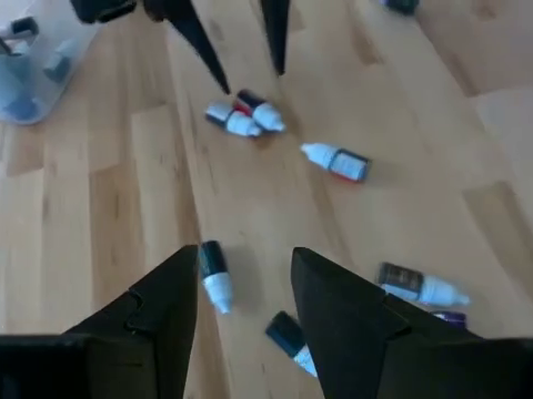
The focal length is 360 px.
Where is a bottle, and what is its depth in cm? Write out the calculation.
Location: (405, 283)
Edge pixels: (420, 301), (428, 275)
Apparent size = √((428 - 420)² + (301 - 275)²) = 27 px
True size ≈ 1.7 cm
Distance from the camera = focal length × true size / apparent size = 360 × 1.7 / 27 = 22.7 cm
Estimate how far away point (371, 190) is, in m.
0.260
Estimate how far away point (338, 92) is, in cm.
30.2
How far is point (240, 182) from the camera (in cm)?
28.4
